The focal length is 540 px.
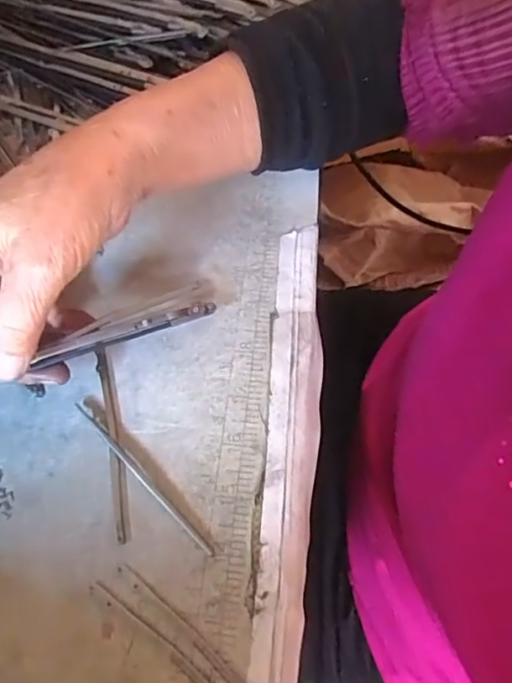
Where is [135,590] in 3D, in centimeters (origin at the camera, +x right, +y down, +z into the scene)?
(-5.3, 10.9, 23.2)

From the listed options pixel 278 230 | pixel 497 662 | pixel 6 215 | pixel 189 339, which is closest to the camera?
pixel 497 662

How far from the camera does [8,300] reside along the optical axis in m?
0.219

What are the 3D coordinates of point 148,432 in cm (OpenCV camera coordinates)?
(-5.3, 4.5, 26.5)

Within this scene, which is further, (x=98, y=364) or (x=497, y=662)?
(x=98, y=364)

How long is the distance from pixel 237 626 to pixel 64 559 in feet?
0.270

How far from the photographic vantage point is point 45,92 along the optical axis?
352 mm

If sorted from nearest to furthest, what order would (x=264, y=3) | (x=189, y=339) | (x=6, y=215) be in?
(x=6, y=215), (x=189, y=339), (x=264, y=3)

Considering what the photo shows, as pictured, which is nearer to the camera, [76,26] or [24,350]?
[24,350]

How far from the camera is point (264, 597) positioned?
0.228 m

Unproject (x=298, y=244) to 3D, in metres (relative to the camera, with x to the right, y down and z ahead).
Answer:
(0.025, -0.056, 0.314)

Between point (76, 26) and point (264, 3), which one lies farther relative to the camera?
point (264, 3)

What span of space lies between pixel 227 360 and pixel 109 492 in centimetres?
8.8

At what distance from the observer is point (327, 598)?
36.8cm

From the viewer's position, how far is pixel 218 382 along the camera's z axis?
0.276 meters

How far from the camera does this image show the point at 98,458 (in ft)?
0.847

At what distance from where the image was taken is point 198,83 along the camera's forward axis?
262 mm

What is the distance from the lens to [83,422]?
26.6 cm

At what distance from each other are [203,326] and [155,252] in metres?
0.056

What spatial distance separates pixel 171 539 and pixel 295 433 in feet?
0.250

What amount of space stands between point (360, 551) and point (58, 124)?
33.7 centimetres

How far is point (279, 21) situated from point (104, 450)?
236 millimetres

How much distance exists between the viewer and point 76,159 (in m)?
0.223
